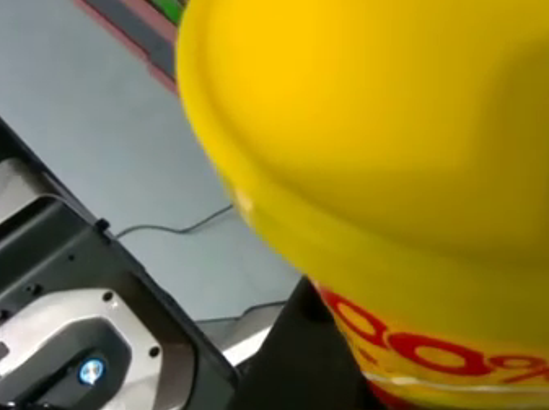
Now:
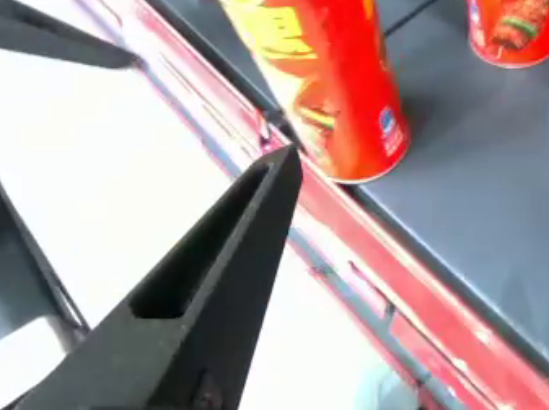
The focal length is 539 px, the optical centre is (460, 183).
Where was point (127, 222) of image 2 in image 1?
[80, 144]
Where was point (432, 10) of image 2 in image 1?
out of view
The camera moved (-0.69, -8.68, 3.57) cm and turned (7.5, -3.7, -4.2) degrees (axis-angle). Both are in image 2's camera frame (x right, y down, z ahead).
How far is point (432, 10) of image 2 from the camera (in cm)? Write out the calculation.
Same point in image 1: out of view, so can't triangulate
Depth by eye: about 41.2 cm
